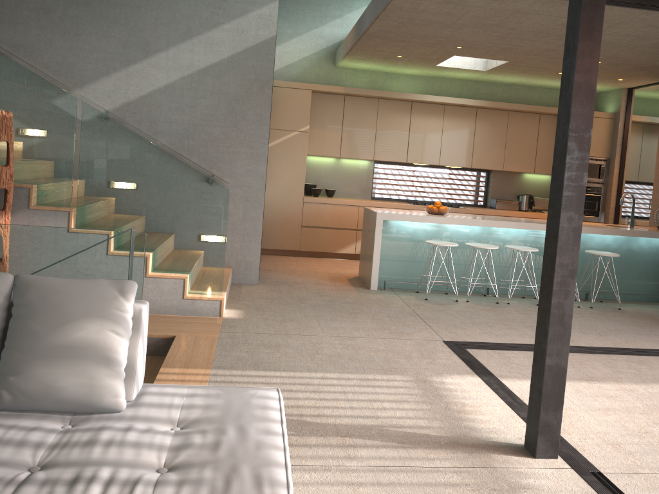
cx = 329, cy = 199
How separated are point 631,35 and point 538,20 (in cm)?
109

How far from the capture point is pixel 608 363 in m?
4.56

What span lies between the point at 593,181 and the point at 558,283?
6919mm

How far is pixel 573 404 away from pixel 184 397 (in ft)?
8.47

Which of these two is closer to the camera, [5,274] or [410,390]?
[5,274]

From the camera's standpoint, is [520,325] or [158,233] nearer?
[158,233]

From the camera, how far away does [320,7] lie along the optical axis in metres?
8.89

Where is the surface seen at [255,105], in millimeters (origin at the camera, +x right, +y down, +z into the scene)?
(-809, -1034, 6246)

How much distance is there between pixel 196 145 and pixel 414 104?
3865 mm

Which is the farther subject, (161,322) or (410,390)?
(161,322)

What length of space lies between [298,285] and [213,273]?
1655 millimetres

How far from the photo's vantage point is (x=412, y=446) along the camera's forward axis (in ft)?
9.43

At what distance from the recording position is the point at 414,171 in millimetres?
9401

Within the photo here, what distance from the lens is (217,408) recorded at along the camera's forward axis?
2.24 m

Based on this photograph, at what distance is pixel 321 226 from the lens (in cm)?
849

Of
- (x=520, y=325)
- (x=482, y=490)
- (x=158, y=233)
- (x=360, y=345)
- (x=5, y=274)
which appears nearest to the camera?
(x=5, y=274)

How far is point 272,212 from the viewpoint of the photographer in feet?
27.5

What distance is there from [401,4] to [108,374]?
14.3 ft

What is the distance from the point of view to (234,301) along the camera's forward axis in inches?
217

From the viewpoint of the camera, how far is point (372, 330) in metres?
4.89

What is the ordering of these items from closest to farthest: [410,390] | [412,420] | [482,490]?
[482,490] → [412,420] → [410,390]

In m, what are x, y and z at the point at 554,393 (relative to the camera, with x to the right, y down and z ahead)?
(1.12, 0.97, 2.84)

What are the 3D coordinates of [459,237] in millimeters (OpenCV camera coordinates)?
(1552, 452, 6807)
